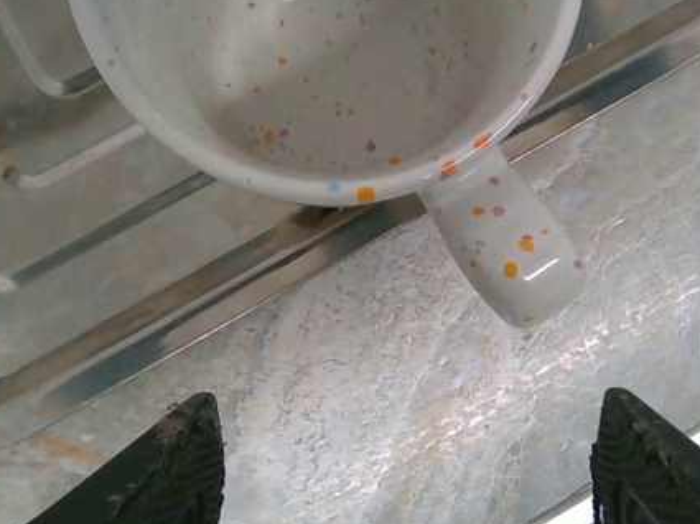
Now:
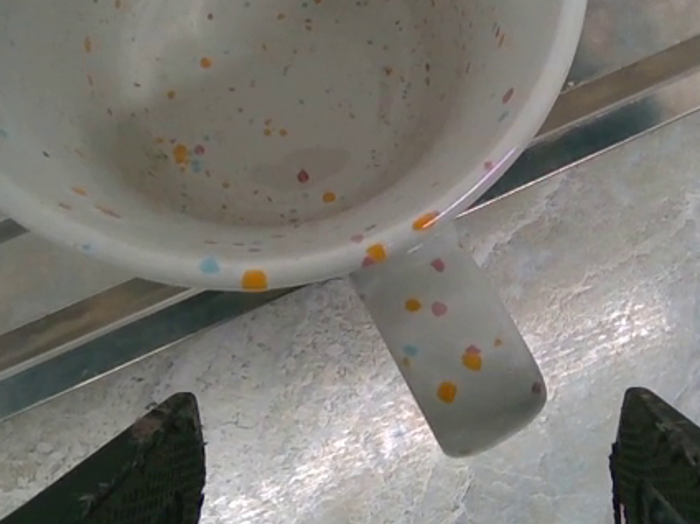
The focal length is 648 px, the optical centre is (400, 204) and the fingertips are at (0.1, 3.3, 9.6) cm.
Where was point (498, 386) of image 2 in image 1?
[548, 263]
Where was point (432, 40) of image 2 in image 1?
[467, 20]
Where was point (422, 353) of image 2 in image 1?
[489, 244]
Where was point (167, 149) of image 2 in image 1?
[258, 135]
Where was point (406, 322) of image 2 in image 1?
[474, 224]
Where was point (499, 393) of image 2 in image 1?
[550, 267]
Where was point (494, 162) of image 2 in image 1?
[529, 93]
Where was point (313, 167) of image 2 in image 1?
[378, 137]
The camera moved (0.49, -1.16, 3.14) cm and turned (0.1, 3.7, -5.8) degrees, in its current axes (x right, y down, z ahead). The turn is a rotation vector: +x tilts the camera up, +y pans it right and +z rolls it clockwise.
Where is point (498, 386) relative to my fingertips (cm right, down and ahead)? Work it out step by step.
Match in image 1: (548, 263)
Lens distortion: small
Without the rotation = (548, 263) rotated by (-0.1, -3.7, 5.8) degrees = (498, 276)
Disparity in y = 276 - 386 = -110 px
Pixels from centre = 276 - 204 = 72 px
Depth = (focal length * move down - pixels from centre * move ahead) / disparity = (648 * (-1.16) - 72 * 3.14) / (-110) = (-751.68 - 226.08) / (-110) = -977.76 / (-110) = 8.9 cm
Right of the camera = (x - centre x) * depth / focal length = (498 - 400) * 8.9 / 648 = 1.3 cm
Down from the camera = (y - centre y) * depth / focal length = (386 - 204) * 8.9 / 648 = 2.5 cm
From the fingertips = (right, down, depth) - fingertips = (1.3, 2.5, 8.9) - (0.1, 3.3, 9.6) = (1.2, -0.8, -0.7) cm
If I closed now, would that point be between the fingertips? yes
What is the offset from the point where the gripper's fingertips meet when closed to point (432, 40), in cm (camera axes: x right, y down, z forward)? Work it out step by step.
Match in image 1: (467, 20)
Lens distortion: small
Without the rotation = (467, 20) rotated by (-0.1, -3.7, 5.8) degrees = (443, 28)
Disparity in y = 28 - 40 = -12 px
Pixels from centre = 28 - 204 = -176 px
Depth = (focal length * move down - pixels from centre * move ahead) / disparity = (648 * (-1.16) - (-176) * 3.14) / (-12) = (-751.68 - (-552.64)) / (-12) = -199.04 / (-12) = 16.6 cm
Right of the camera = (x - centre x) * depth / focal length = (432 - 400) * 16.6 / 648 = 0.8 cm
Down from the camera = (y - centre y) * depth / focal length = (40 - 204) * 16.6 / 648 = -4.2 cm
From the fingertips = (right, down, depth) - fingertips = (0.8, -4.2, 16.6) - (0.1, 3.3, 9.6) = (0.7, -7.5, 7.0) cm
If I closed now, would that point be between the fingertips? no
